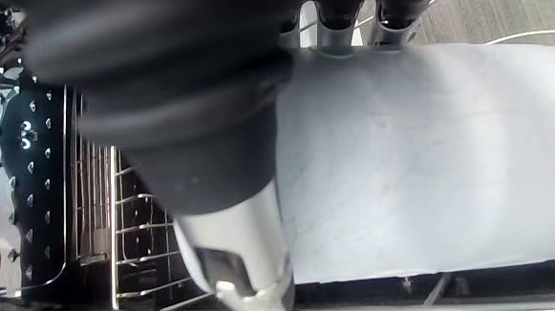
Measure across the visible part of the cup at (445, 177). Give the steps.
Physical size ~ 7.7 cm
Edge pixels: (440, 45), (449, 271)
Apparent size = sqrt((449 - 440)**2 + (271 - 45)**2) = 226 px
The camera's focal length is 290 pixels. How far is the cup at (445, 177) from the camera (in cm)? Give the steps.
Depth = focal length * physical size / apparent size = 290 * 7.7 / 226 = 9.9 cm
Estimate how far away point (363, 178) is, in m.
0.093
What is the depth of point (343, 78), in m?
0.094
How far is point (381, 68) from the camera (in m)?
0.096
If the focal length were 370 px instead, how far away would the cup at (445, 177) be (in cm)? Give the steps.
Depth = focal length * physical size / apparent size = 370 * 7.7 / 226 = 12.6 cm
